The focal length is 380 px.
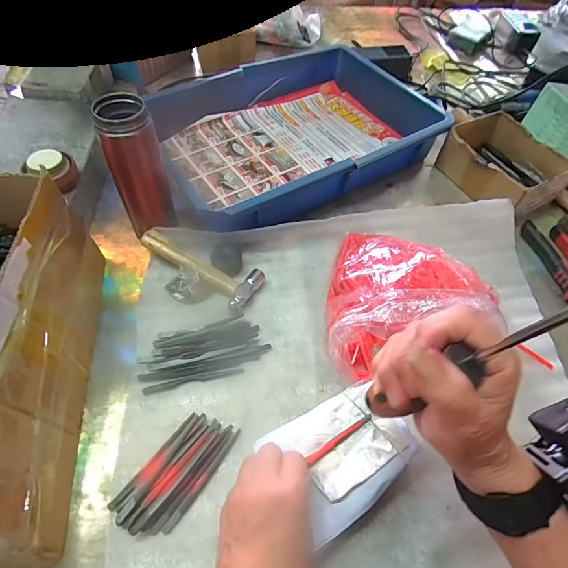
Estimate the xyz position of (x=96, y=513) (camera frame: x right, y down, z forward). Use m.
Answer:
(-0.162, 0.199, 0.334)

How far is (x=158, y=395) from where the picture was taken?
1.291 ft

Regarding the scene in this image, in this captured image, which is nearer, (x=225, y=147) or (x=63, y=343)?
(x=63, y=343)

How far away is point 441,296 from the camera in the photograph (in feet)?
1.167

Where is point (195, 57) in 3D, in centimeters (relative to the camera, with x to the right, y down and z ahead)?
(-18.9, -48.3, 81.9)

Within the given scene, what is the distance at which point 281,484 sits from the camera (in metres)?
0.263

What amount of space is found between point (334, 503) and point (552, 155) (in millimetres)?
594

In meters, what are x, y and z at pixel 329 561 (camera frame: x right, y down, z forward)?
(0.039, 0.237, 0.328)

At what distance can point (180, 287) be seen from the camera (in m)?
0.458

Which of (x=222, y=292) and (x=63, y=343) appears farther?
(x=222, y=292)

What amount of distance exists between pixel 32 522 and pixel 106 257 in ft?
1.002

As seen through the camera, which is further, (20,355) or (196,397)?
(196,397)

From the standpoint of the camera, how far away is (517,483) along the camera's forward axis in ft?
0.747

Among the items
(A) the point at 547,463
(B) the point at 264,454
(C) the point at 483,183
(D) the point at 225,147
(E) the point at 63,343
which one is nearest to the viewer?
(A) the point at 547,463

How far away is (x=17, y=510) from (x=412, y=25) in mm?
1174

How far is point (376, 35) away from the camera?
3.073 ft

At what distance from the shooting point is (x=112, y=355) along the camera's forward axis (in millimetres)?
418

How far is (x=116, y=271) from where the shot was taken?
0.489 m

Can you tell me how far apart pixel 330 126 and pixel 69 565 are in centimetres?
68.5

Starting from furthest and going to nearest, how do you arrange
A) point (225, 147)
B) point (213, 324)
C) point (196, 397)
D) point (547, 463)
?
point (225, 147), point (213, 324), point (196, 397), point (547, 463)

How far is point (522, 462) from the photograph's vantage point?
23.2 centimetres

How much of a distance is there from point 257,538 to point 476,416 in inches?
6.15

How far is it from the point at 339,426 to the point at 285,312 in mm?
159
